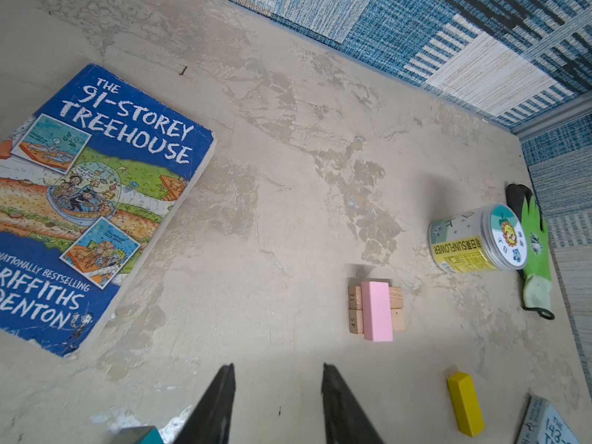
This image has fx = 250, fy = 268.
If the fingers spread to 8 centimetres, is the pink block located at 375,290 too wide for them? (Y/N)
N.
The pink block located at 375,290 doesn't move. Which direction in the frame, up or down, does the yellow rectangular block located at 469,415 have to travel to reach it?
Up.
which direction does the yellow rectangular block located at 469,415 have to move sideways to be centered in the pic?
Left.
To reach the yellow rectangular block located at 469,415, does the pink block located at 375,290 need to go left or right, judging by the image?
Right.
